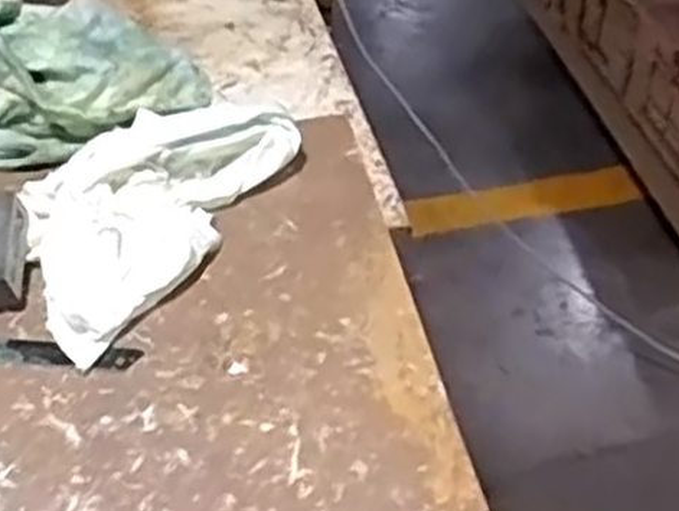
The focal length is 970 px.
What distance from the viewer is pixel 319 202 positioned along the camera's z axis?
26.33 inches

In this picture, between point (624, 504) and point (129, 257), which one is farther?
point (624, 504)

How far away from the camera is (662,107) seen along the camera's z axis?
6.049 ft

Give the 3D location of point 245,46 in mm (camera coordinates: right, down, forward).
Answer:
(-81, -180, 846)

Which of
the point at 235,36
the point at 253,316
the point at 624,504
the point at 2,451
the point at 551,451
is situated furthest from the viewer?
the point at 551,451

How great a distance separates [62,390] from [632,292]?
1.472 meters

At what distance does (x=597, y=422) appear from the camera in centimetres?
169.5

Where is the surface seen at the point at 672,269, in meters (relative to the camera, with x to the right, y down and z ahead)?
(0.629, 0.026, 1.810)

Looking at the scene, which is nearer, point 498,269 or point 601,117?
point 498,269

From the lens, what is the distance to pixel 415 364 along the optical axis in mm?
558

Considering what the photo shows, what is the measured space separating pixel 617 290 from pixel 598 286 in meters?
0.036

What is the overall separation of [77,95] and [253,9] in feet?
0.780

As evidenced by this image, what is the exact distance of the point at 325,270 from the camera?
617 millimetres

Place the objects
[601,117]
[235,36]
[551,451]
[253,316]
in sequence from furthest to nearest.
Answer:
[601,117], [551,451], [235,36], [253,316]

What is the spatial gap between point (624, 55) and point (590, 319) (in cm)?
60.6

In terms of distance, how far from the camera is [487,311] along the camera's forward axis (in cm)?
177.6

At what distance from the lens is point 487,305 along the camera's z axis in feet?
5.854

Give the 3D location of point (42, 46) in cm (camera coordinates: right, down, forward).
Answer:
(-21.0, -14.8, 70.2)

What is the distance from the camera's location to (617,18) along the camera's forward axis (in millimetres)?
2001

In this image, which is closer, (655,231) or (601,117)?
(655,231)

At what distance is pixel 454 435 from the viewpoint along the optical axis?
520 millimetres

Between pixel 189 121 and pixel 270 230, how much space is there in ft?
0.355

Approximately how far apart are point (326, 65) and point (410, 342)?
0.329 m
